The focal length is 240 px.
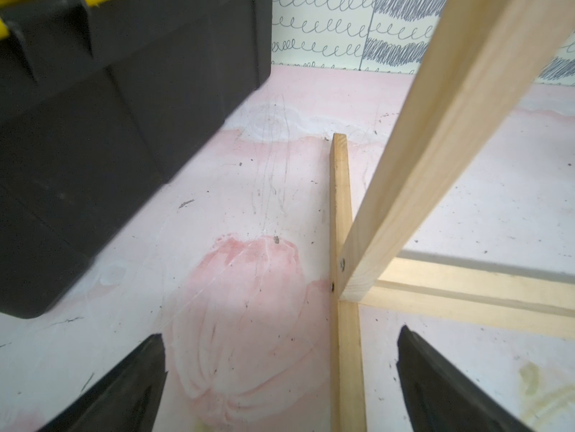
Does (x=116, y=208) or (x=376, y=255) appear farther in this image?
(x=116, y=208)

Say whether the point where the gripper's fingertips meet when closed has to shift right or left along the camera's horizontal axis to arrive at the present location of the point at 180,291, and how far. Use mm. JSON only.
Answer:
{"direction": "left", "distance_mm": 69}

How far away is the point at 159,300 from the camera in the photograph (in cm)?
15.5

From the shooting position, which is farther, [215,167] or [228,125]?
[228,125]

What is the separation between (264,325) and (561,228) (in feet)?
0.803

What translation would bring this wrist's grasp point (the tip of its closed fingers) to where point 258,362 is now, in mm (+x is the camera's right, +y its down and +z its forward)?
(-15, 28, 40)

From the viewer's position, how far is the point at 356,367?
118mm

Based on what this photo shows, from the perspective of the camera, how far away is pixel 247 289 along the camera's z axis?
160mm

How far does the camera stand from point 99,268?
0.165m

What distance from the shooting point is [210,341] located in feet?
0.468

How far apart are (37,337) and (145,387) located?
116mm

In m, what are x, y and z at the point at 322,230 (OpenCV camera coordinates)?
(0.026, 0.010, 0.188)

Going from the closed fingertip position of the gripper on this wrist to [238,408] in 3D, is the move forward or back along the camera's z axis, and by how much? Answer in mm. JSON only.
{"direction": "forward", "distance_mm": 29}

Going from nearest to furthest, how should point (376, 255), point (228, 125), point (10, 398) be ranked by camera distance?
point (376, 255), point (10, 398), point (228, 125)

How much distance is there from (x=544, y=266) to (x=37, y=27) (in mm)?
310

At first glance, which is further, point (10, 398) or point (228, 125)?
point (228, 125)

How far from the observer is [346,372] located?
0.117m

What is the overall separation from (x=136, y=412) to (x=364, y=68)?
1.452 feet

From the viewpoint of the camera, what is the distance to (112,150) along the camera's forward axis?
0.146 m

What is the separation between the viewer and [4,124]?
96 millimetres

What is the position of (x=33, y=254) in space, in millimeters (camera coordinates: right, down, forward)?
(-136, 19, 126)

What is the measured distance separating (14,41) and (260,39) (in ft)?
0.726

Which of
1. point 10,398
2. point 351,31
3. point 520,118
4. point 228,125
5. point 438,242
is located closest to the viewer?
point 10,398

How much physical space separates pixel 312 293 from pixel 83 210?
150 mm

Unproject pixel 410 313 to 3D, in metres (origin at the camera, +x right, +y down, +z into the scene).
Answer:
(0.077, 0.057, 0.156)

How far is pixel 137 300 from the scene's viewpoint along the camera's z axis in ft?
0.507

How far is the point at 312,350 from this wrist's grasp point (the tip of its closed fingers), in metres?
0.053
